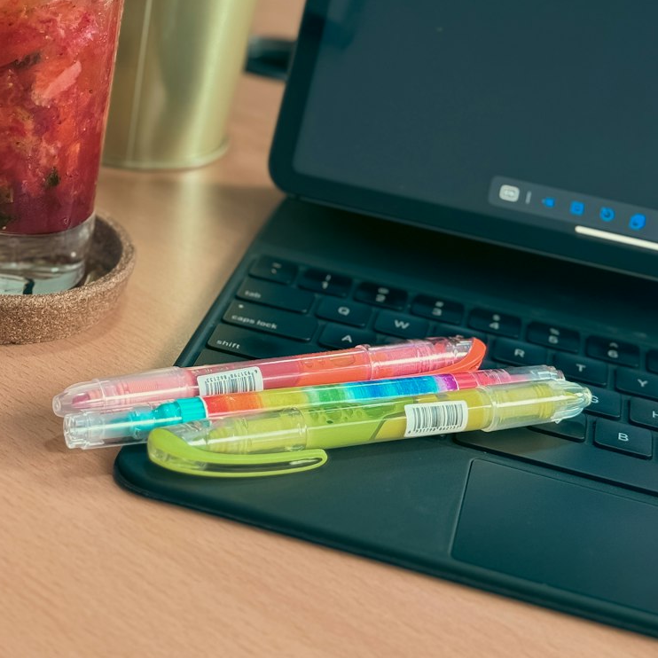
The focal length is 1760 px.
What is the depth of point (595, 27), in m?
0.557
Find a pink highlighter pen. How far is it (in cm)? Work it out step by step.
Pixel: (276, 373)
Edge pixels: (52, 402), (481, 352)
Apparent span = sqrt((481 - 52)^2 + (402 - 352)^2) = 432 px
Actual span ≈ 11.5 cm
Distance from the camera = focal length * actual span / apparent span = 1760 * 11.5 / 432 = 46.9 cm
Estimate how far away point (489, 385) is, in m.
0.479
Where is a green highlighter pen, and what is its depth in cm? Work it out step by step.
Pixel: (353, 426)
Edge pixels: (151, 458), (591, 395)
Apparent span = sqrt((591 - 151)^2 + (458 - 395)^2) = 444 px
Actual span ≈ 11.4 cm
Distance from the camera = focal length * actual span / apparent span = 1760 * 11.4 / 444 = 45.2 cm
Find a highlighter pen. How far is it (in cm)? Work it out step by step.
Pixel: (270, 398)
Edge pixels: (64, 430), (560, 373)
Apparent span = sqrt((560 - 64)^2 + (430 - 373)^2) = 499 px
Actual span ≈ 12.7 cm
Distance from the camera = focal length * actual span / apparent span = 1760 * 12.7 / 499 = 44.8 cm
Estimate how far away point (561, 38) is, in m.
0.560
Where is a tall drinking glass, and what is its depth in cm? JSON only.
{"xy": [18, 27], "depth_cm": 47.4}
